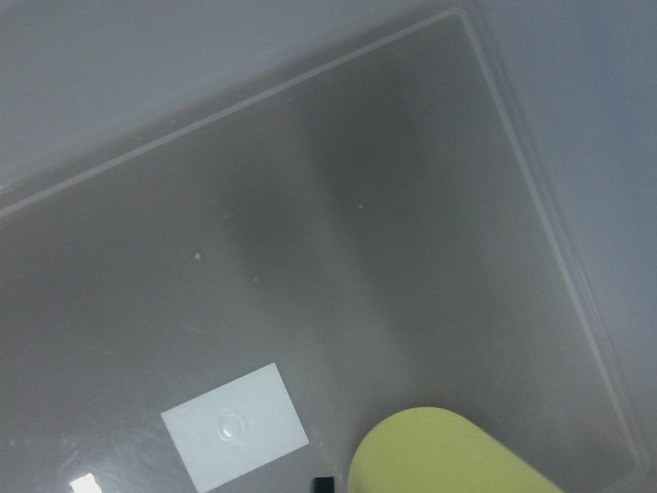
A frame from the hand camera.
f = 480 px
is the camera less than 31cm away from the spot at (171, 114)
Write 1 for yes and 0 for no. 1
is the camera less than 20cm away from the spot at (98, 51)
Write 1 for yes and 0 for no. 1
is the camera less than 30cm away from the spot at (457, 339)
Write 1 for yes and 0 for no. 1
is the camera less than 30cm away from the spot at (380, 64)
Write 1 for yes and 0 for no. 1
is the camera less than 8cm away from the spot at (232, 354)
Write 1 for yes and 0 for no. 0
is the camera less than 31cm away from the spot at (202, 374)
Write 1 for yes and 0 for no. 1
